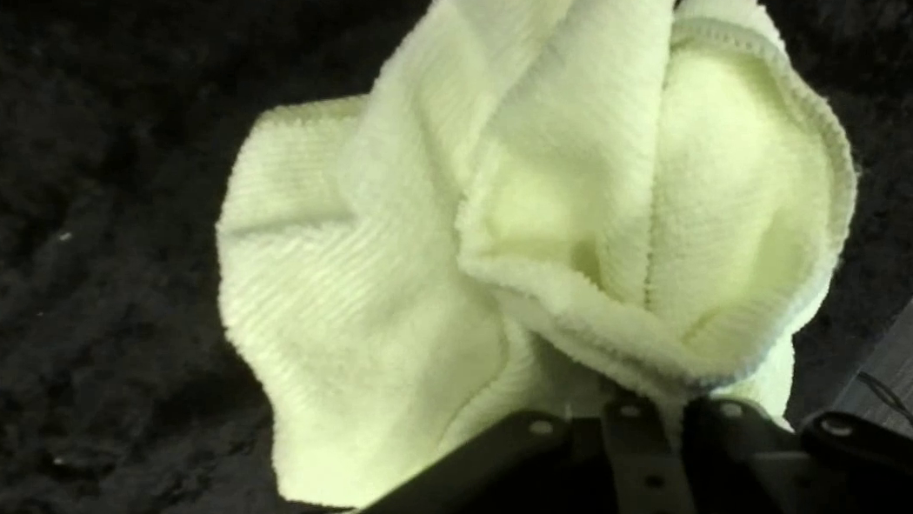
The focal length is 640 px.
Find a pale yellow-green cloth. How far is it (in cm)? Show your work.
Pixel: (543, 220)
Edges: (221, 284), (847, 146)
Size in the image = √((847 − 221)² + (284 − 146)²) = 641 px
True size ≈ 14.3 cm
Depth = focal length × true size ÷ size in the image = 640 × 14.3 ÷ 641 = 14.3 cm
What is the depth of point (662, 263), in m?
0.141
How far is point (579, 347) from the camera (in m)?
0.137
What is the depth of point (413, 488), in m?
0.102
